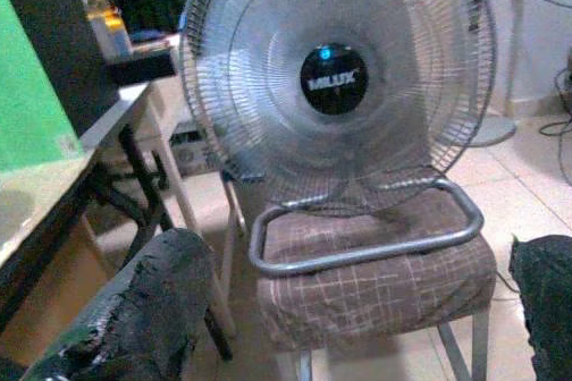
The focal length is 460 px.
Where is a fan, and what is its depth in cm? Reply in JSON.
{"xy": [338, 67], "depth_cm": 60.2}
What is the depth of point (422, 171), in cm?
72.5
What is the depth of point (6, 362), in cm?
48.5
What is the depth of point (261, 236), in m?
0.834
